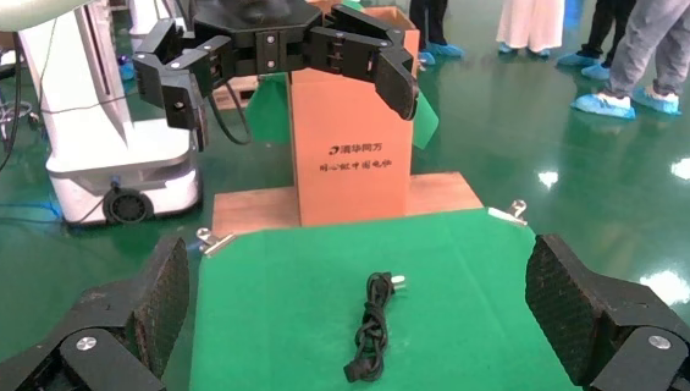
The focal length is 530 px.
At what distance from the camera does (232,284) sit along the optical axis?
2.809 feet

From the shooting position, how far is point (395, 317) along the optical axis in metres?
0.788

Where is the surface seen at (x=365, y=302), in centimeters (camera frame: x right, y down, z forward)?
(3.2, 16.6, 81.7)

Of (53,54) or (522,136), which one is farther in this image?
(522,136)

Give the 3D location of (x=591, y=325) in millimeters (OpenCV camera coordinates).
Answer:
(52, 28, 113)

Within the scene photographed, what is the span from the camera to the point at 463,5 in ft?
16.038

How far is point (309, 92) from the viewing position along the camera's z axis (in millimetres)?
1627

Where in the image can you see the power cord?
(371, 343)

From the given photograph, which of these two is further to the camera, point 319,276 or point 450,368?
point 319,276

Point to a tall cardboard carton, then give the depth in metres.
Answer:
(351, 152), 1.756 metres

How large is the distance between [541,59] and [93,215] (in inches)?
119.13

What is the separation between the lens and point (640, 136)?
8.836 feet

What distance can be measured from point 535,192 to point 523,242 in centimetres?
141.0

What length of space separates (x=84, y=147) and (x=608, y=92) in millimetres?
2555

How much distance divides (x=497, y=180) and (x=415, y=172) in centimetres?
35.7

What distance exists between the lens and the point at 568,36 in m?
3.928

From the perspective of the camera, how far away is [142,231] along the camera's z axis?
6.855 ft

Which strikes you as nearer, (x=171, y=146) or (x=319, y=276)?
(x=319, y=276)

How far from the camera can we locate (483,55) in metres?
3.793
